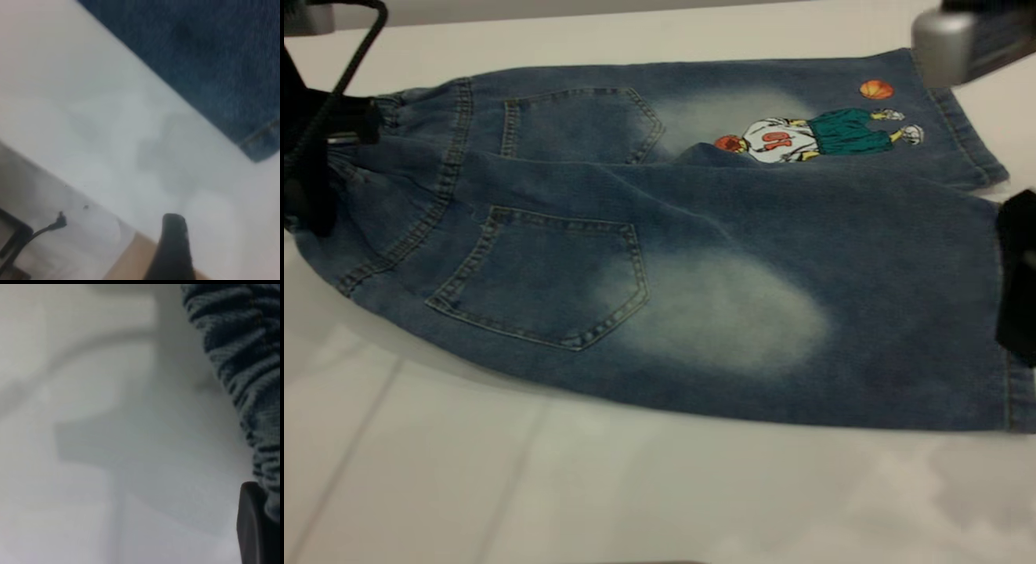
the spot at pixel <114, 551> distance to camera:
28.5 cm
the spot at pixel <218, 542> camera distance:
28.4 cm
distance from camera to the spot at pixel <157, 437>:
26.4 cm
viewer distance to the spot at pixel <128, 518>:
27.9 cm
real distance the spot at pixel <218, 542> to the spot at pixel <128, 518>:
7.4 cm
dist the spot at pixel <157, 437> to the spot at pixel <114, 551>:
10.0 cm
